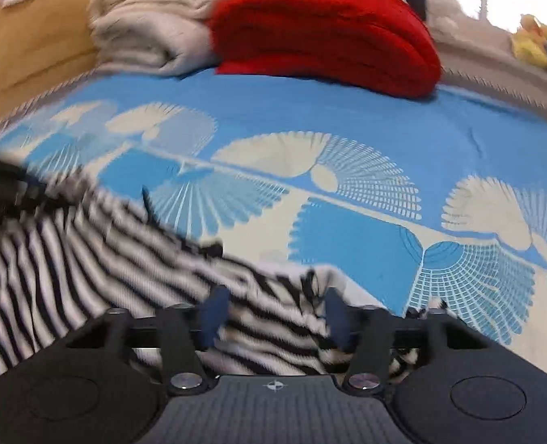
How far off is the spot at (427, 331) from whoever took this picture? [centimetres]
7.6 cm
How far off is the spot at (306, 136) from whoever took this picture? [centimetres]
44.7 cm
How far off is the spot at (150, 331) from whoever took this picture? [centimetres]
8.1 cm
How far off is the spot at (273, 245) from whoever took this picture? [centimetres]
27.7 cm
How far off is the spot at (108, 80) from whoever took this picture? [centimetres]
83.2 cm
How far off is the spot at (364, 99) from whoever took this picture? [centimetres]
58.3 cm
